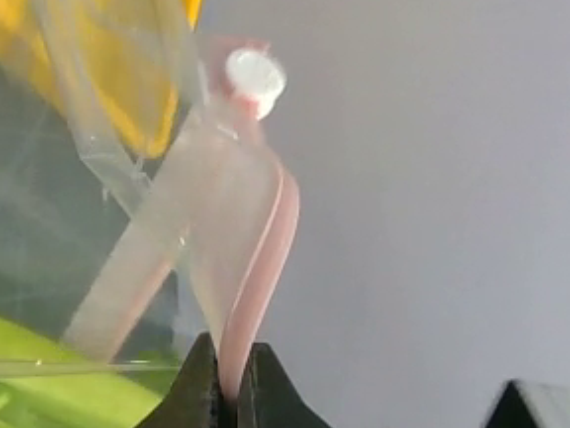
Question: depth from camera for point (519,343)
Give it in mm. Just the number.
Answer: 693

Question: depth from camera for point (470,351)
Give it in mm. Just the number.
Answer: 706

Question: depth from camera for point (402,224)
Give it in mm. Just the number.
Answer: 726

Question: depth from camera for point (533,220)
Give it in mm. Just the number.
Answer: 692

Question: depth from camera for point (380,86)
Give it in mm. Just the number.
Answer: 733

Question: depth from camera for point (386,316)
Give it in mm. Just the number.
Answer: 729

